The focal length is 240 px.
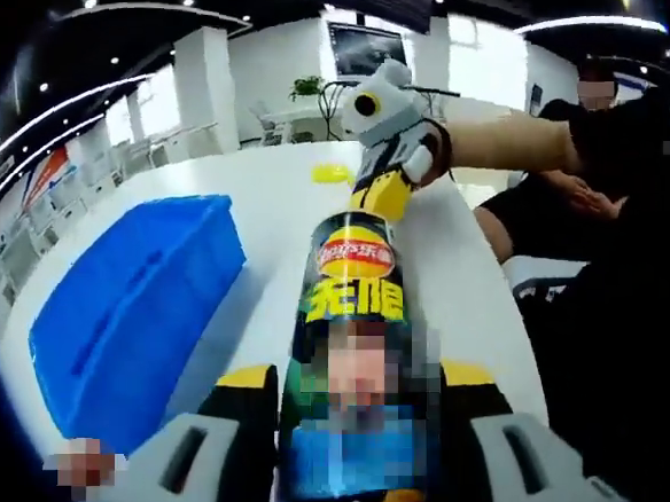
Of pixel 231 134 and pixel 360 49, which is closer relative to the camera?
pixel 360 49

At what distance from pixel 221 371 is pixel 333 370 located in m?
0.109

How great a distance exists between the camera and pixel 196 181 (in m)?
0.482

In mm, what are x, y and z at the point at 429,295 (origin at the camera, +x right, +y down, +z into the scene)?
(78, 37, 186)

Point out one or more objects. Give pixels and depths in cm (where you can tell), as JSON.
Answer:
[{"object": "chip can", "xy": [356, 285], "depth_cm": 11.4}, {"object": "small yellow lid", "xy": [328, 173], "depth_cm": 40.8}, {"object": "white table", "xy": [462, 282], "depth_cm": 19.3}, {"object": "blue box", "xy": [130, 308]}]

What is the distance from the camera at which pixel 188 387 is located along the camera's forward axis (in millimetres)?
130

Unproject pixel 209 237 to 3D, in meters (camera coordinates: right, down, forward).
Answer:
(-0.104, -0.011, 0.179)

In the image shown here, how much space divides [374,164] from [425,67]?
455.1 cm

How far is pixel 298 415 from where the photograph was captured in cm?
7.2

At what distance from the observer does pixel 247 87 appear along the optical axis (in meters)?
3.811

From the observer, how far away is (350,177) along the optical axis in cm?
39.2

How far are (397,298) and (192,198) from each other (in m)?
0.200

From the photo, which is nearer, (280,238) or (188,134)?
(280,238)

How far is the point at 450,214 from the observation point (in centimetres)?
28.2

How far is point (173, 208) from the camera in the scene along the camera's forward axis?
0.206 metres

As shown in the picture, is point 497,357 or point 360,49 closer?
point 497,357

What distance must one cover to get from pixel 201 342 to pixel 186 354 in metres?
0.018

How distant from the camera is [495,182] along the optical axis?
7.461ft
